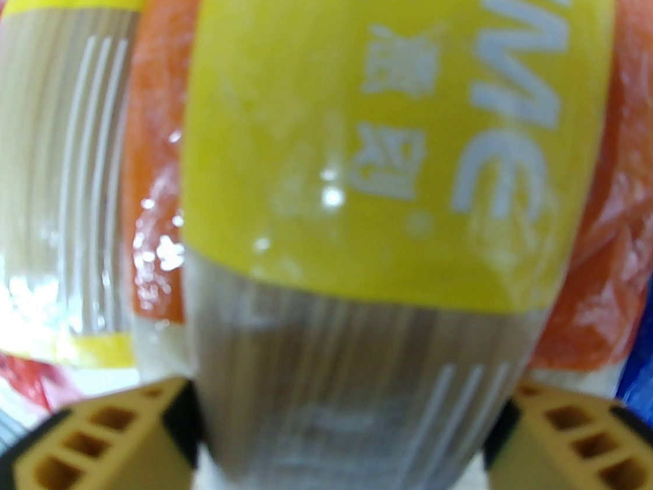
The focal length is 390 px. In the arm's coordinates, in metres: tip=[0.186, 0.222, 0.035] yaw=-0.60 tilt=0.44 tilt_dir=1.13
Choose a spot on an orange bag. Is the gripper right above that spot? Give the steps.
Orange bag: pixel (626, 195)
Going straight down, the gripper lands at: (349, 408)
Gap right in the image ≈ 0.068 m
Gap up in the image ≈ 0.054 m
Image right, in the arm's axes = (cos(yaw), sin(yaw)) = (cos(-0.60), sin(-0.60)) = (0.825, -0.565)
Image up, in the arm's axes = (-sin(yaw), cos(yaw)) = (0.565, 0.825)
Move = gap right * image right + gap up * image up = 0.068 * (0.825, -0.565) + 0.054 * (0.565, 0.825) = (0.087, 0.006) m
New position = tip + move = (0.186, 0.222) + (0.087, 0.006) = (0.273, 0.228) m
Distance to move = sqrt(0.087^2 + 0.006^2) = 0.087 m
Lined up (within 0.02 m)? 0.087 >= 0.02, so no
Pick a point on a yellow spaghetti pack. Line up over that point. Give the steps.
Yellow spaghetti pack: pixel (394, 136)
Going straight down, the gripper lands at: (349, 408)
Gap right in the image ≈ 0.008 m
Gap up in the image ≈ 0.060 m
Image right, in the arm's axes = (cos(yaw), sin(yaw)) = (cos(-0.60), sin(-0.60)) = (0.825, -0.565)
Image up, in the arm's axes = (-sin(yaw), cos(yaw)) = (0.565, 0.825)
Move = gap right * image right + gap up * image up = 0.008 * (0.825, -0.565) + 0.060 * (0.565, 0.825) = (0.040, 0.045) m
New position = tip + move = (0.186, 0.222) + (0.040, 0.045) = (0.226, 0.267) m
Distance to move = sqrt(0.040^2 + 0.045^2) = 0.060 m
Lined up before moving (within 0.02 m)? 0.060 >= 0.02, so no
